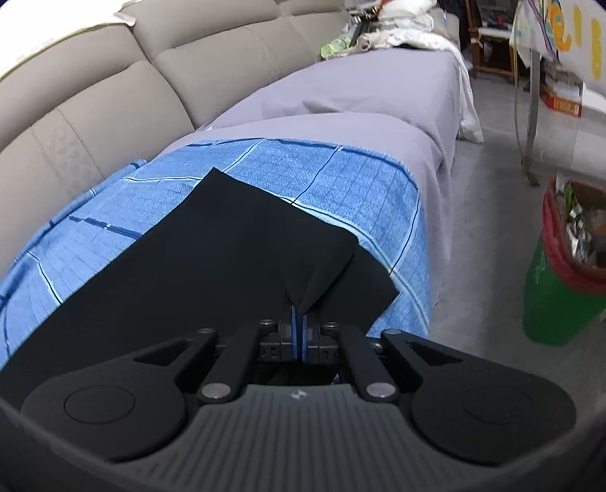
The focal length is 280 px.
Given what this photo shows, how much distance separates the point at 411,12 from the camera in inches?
35.24

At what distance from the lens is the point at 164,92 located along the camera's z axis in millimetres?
574

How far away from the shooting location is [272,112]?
54.4 centimetres

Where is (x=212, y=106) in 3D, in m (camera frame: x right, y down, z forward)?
(-0.239, -0.363, 0.682)

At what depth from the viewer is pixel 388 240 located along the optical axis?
0.215m

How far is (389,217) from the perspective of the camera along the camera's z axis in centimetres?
22.7

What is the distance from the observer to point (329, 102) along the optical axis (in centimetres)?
45.9

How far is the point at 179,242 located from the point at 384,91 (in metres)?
0.443

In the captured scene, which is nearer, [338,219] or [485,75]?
[338,219]

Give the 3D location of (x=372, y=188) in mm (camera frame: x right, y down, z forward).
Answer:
(63, -46, 241)

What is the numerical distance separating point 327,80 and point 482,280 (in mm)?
560

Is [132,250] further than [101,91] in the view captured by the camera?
No

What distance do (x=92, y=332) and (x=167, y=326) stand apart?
0.074 metres

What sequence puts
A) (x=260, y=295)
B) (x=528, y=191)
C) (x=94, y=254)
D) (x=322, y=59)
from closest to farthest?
(x=260, y=295), (x=94, y=254), (x=528, y=191), (x=322, y=59)

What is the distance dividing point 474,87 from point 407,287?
6.380 ft

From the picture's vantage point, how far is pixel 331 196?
235 millimetres

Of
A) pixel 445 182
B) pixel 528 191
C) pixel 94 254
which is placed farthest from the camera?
pixel 528 191

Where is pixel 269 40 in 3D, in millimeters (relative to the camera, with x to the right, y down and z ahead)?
(-110, -713, 821)

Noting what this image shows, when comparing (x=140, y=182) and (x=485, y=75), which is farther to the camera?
(x=485, y=75)

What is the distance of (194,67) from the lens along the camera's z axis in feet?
2.069

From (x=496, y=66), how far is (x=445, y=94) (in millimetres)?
1830

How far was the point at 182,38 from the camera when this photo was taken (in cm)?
61.0

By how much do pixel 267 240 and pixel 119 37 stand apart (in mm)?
742
